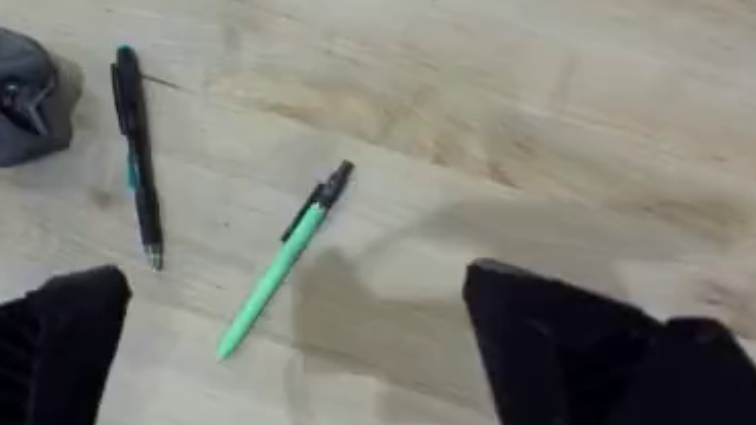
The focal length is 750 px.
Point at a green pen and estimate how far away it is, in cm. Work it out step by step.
Pixel: (329, 189)
Edge pixels: (217, 357), (347, 161)
Span in pixels = sqrt((347 - 217)^2 + (357 - 161)^2) = 235 px
Physical span: about 14.6 cm
Distance = focal length * physical span / span in pixels = 750 * 14.6 / 235 = 46.6 cm
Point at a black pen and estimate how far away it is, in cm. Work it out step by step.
Pixel: (125, 70)
Edge pixels: (123, 48), (151, 267)
Span in pixels = sqrt((151 - 123)^2 + (267 - 48)^2) = 221 px
Physical span: about 14.0 cm
Distance = focal length * physical span / span in pixels = 750 * 14.0 / 221 = 47.5 cm
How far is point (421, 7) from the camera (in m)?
0.46
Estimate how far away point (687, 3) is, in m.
0.44
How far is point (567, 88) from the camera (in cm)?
44.9
